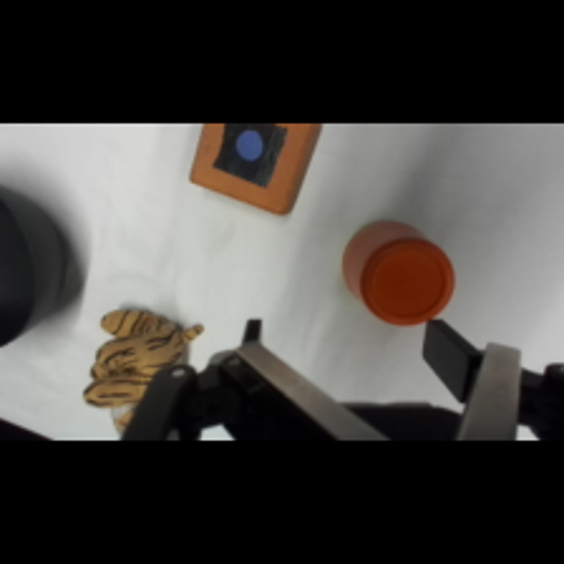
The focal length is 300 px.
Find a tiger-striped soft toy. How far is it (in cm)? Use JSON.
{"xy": [144, 343], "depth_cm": 27.6}
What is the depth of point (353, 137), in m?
0.268
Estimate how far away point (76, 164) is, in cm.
31.0
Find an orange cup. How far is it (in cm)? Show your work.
Position in the image: (404, 278)
Endpoints: (371, 307), (424, 241)
Apparent span = sqrt((424 - 371)**2 + (307 - 241)**2) = 85 px
Real span ~ 5.7 cm
Depth = focal length * real span / apparent span = 300 * 5.7 / 85 = 20.1 cm
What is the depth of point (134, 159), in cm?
30.1
